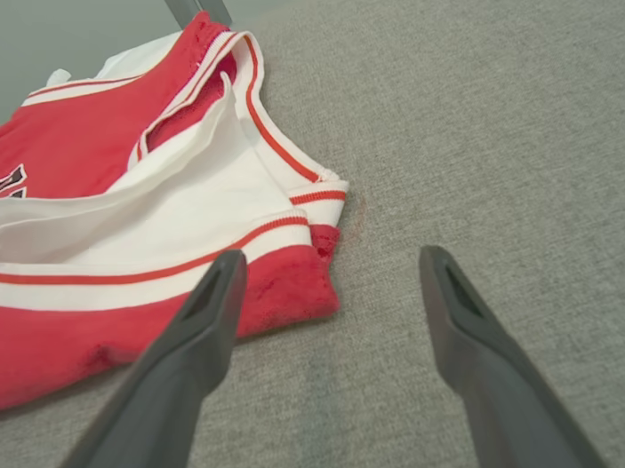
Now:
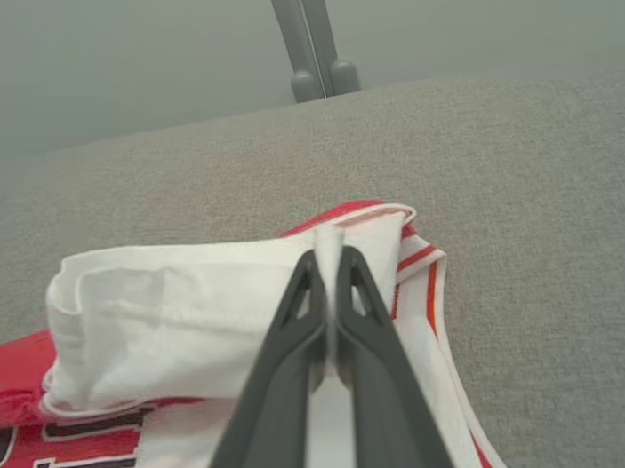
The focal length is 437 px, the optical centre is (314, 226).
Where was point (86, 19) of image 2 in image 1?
out of view
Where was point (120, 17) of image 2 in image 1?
out of view
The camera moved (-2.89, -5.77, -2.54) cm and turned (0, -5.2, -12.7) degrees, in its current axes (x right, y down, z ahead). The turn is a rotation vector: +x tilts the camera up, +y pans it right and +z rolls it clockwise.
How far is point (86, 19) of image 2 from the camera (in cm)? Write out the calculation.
Match in image 1: out of view, so can't triangulate
Depth by eye ≈ 59.5 cm
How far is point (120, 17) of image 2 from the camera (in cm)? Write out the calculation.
Match in image 1: out of view, so can't triangulate
Depth by eye ≈ 59.4 cm
